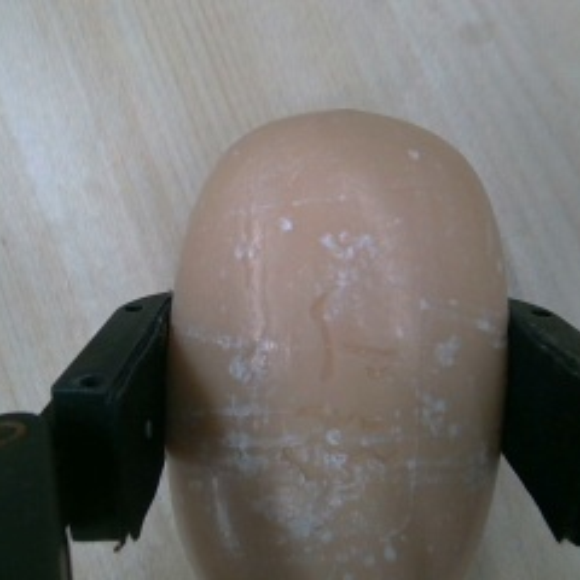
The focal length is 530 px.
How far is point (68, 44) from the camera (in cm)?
12.2
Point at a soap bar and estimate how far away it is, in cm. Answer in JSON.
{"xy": [337, 349], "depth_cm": 7.1}
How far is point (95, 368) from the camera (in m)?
0.070
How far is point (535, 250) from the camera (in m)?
0.119
